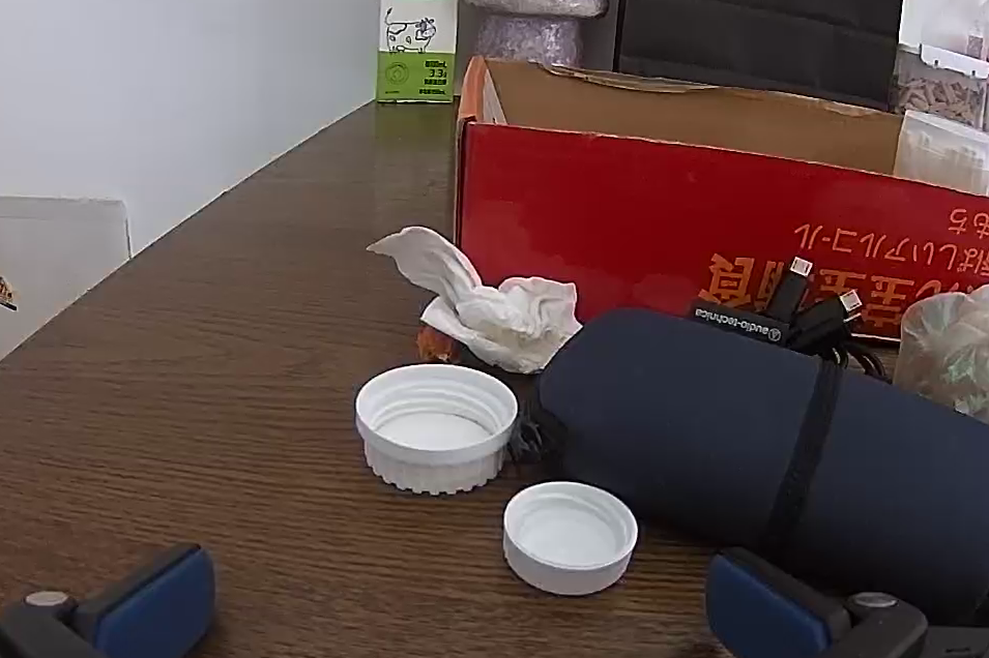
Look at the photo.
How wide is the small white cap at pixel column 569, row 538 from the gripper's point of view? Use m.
approx. 0.029m
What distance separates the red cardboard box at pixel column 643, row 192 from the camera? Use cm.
approx. 24.8cm
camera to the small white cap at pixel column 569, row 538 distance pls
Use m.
approx. 0.166m
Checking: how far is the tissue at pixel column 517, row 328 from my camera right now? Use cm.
approx. 22.7cm
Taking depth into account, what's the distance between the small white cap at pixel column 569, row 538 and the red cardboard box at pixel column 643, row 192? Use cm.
approx. 13.0cm
